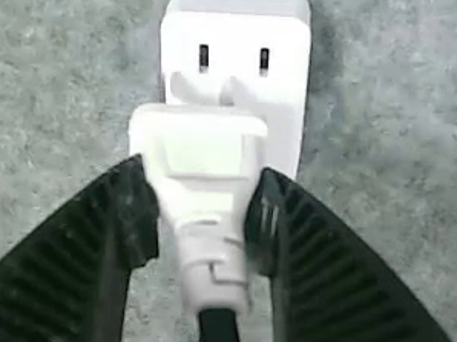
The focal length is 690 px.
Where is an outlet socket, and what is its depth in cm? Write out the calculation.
Pixel: (233, 25)
Edges: (162, 69), (307, 84)
Apparent size = √((307 - 162)² + (84 - 69)²) = 146 px
Real size ≈ 3.0 cm
Depth = focal length × real size / apparent size = 690 × 3.0 / 146 = 14.2 cm
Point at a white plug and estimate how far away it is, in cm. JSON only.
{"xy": [197, 147], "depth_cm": 12.6}
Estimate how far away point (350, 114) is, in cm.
16.7
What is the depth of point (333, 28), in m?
0.157
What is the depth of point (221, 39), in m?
0.138
